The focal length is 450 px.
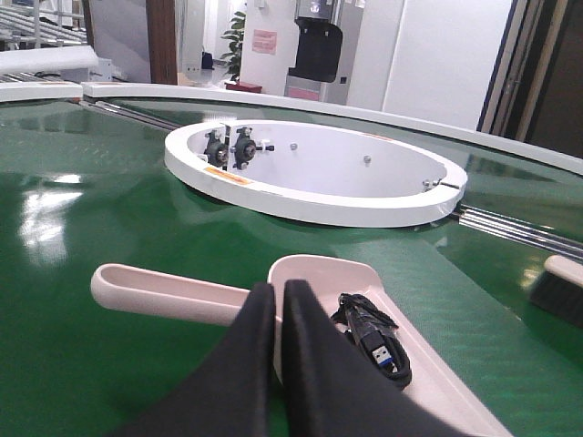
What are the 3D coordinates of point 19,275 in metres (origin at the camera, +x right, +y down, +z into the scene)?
(-0.240, 0.072, 0.421)

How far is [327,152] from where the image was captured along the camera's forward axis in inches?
46.97

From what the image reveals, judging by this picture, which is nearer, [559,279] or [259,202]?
[559,279]

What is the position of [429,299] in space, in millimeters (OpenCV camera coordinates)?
(163, 110, 486)

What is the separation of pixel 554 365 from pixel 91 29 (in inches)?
87.53

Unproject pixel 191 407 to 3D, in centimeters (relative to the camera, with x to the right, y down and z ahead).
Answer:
(-1.3, 3.2, 6.8)

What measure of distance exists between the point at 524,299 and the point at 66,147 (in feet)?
2.510

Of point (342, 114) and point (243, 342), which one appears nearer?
point (243, 342)

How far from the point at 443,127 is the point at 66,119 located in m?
1.167

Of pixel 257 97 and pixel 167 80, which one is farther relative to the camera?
pixel 167 80

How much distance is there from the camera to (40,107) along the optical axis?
111.6cm

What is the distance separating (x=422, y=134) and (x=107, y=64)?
1283 millimetres

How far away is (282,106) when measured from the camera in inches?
66.85

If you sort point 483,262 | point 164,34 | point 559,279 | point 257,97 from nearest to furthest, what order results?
1. point 559,279
2. point 483,262
3. point 257,97
4. point 164,34

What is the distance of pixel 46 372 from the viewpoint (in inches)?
12.39

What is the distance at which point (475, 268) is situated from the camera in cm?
57.8

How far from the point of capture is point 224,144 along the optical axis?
1006 mm

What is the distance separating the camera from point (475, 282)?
54.1 cm

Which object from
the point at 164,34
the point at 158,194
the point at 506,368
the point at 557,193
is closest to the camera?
the point at 506,368

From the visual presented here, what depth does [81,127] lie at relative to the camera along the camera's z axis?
3.204 feet

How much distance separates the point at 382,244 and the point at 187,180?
312 millimetres

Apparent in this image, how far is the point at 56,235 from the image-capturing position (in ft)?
1.655

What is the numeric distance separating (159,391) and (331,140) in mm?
943
